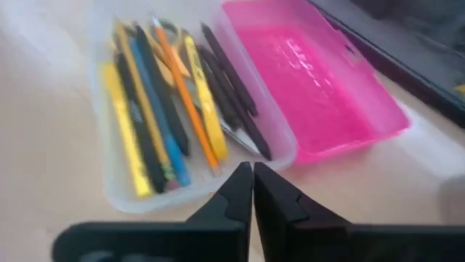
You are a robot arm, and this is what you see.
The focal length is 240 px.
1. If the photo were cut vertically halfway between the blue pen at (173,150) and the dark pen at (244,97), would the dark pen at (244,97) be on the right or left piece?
right
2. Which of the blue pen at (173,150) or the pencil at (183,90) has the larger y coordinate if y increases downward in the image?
the blue pen
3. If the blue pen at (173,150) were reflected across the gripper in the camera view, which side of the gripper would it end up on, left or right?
right
